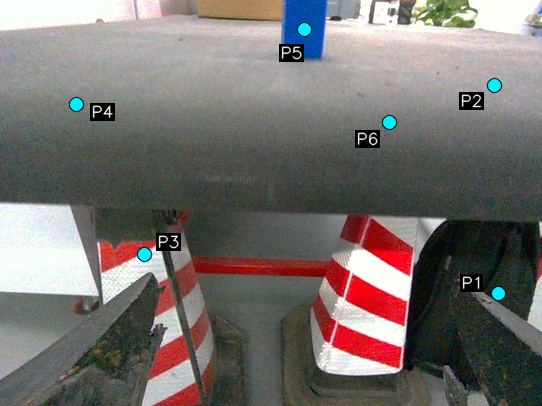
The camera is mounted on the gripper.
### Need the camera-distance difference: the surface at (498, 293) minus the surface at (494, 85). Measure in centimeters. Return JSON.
{"result_cm": 55.9}

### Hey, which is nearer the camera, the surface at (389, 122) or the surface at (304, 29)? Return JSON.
{"result": "surface at (389, 122)"}

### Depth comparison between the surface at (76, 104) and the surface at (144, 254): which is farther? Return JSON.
{"result": "surface at (144, 254)"}

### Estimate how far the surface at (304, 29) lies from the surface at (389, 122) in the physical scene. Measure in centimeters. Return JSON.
{"result_cm": 18.5}

